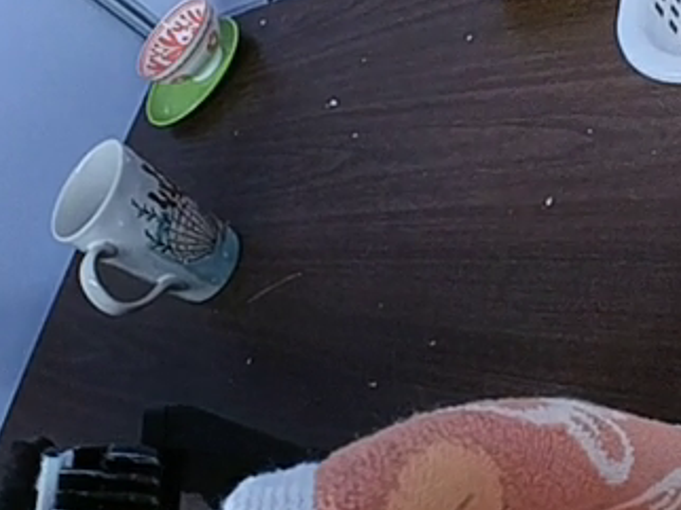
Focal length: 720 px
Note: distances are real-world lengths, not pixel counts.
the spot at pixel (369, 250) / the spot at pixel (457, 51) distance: 17.5 cm
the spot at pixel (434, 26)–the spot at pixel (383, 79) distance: 6.3 cm
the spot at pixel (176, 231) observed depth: 55.4 cm
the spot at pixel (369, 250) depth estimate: 51.6 cm
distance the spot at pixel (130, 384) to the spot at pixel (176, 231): 16.2 cm
